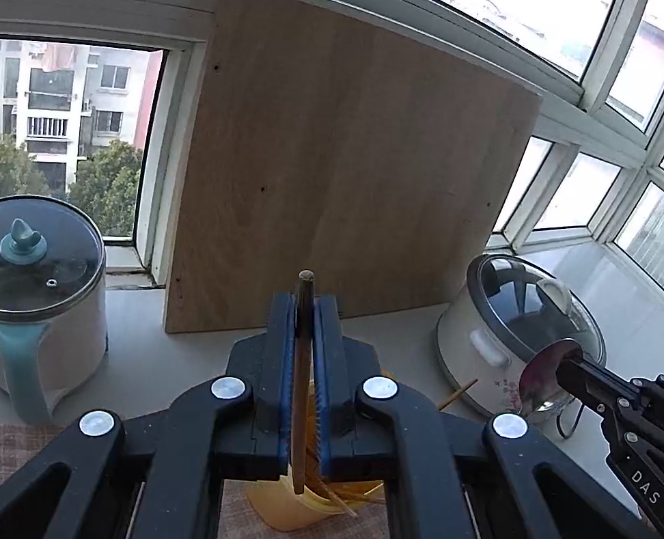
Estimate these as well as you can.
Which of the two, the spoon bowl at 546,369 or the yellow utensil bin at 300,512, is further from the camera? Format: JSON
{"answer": "yellow utensil bin"}

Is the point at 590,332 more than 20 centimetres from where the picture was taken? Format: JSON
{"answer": true}

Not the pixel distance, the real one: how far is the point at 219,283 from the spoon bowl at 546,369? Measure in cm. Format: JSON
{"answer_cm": 38.1}

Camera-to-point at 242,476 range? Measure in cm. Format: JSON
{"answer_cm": 7.2}

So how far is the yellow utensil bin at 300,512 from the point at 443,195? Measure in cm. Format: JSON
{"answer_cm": 47.1}

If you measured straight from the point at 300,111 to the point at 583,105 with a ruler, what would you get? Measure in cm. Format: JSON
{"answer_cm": 80.4}

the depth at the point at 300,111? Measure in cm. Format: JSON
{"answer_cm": 41.6}

